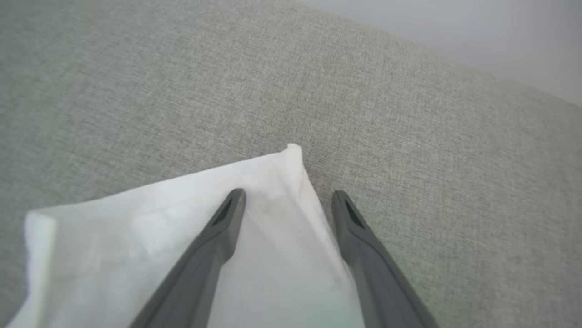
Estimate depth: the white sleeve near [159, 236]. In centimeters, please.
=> approx. 9.2 centimeters
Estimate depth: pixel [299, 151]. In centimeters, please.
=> approx. 11.8 centimeters
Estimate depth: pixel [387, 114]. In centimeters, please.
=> approx. 13.5 centimeters
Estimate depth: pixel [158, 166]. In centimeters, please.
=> approx. 10.9 centimeters
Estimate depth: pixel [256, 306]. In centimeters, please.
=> approx. 8.9 centimeters
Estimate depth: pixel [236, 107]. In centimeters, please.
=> approx. 12.4 centimeters
